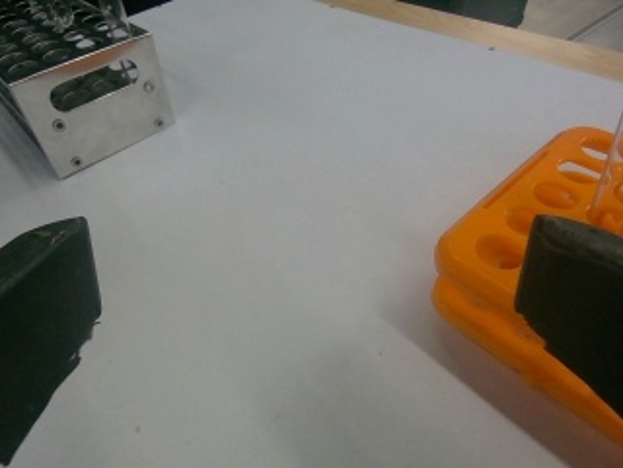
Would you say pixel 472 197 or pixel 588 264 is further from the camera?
pixel 472 197

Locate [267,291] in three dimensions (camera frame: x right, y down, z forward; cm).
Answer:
(-2.3, 3.0, 22.1)

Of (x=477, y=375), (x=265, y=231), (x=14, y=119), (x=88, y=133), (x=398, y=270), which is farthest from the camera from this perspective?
(x=14, y=119)

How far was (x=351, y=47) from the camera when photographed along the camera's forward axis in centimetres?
41.8

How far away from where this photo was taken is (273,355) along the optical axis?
0.195 m

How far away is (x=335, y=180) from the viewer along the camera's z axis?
28.0cm

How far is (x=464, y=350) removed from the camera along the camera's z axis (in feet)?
0.640

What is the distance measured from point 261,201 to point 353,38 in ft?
0.835

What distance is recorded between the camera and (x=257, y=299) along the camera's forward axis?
218 mm

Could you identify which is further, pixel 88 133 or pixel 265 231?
pixel 88 133

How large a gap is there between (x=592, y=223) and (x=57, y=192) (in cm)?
31.3

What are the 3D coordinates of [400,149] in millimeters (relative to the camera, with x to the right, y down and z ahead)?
(61, -59, 300)

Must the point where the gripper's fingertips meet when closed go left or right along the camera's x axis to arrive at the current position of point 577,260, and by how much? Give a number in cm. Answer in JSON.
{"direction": "right", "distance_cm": 4.5}

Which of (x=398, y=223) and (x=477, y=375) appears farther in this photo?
(x=398, y=223)

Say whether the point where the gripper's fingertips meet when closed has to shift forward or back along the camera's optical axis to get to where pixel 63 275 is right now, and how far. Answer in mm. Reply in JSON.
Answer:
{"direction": "back", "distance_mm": 44}

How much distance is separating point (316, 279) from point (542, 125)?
208 mm

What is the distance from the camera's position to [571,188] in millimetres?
194

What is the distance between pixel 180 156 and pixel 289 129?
0.085 meters

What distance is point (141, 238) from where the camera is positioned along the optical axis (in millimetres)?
250

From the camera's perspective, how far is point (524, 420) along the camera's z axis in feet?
0.569

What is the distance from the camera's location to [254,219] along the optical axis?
25.8 cm

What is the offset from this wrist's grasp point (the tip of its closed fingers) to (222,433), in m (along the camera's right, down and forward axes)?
(-0.036, 0.074, 0.058)

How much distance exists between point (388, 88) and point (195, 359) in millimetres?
271

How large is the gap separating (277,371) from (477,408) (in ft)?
0.276

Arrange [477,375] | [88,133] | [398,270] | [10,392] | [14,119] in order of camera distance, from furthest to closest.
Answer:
[14,119] → [88,133] → [398,270] → [477,375] → [10,392]

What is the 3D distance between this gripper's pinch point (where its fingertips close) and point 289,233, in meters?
0.137

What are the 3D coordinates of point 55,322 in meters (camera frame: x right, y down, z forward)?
(-0.043, 0.015, 0.067)
